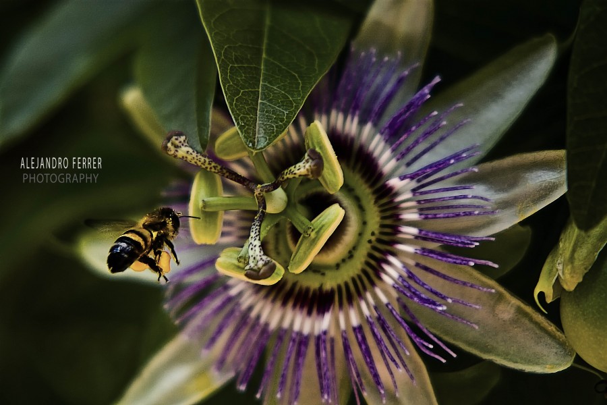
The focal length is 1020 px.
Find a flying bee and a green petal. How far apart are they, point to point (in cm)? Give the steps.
Flying bee: at (142, 239), depth ≈ 14.0 cm
Green petal: at (495, 324), depth ≈ 13.7 cm
Offset across the image ≈ 4.9 cm
Depth offset = 14.0 - 13.7 = 0.3 cm
Total distance = √(offset across the image² + depth offset²) = √(4.9² + 0.3²) = 4.9 cm
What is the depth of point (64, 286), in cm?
17.8
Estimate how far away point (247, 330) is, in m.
0.151
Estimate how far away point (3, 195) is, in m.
0.168
